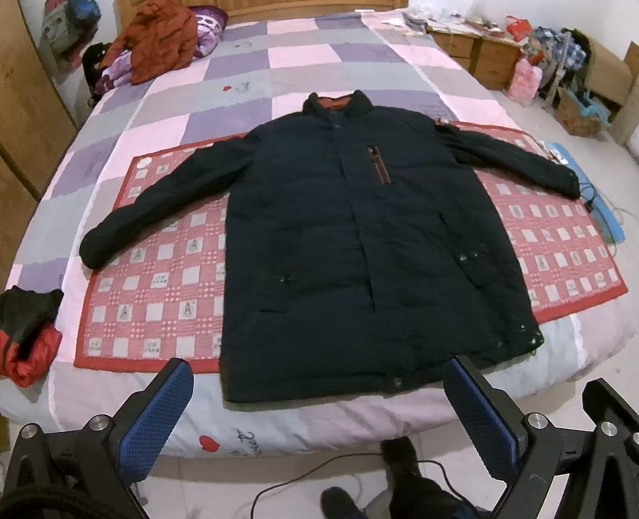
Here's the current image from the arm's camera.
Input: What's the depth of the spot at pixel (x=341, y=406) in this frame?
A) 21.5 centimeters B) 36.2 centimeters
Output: B
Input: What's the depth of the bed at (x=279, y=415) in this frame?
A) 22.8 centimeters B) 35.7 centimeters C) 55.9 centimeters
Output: B
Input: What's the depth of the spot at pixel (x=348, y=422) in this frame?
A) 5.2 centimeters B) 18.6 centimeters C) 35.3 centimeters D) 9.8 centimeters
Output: C
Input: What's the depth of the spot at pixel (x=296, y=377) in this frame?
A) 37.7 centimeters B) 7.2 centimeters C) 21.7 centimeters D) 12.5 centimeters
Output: A
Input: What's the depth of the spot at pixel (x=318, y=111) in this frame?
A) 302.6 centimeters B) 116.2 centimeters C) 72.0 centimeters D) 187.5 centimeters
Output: C
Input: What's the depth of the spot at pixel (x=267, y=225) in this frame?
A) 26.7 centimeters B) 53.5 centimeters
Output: B
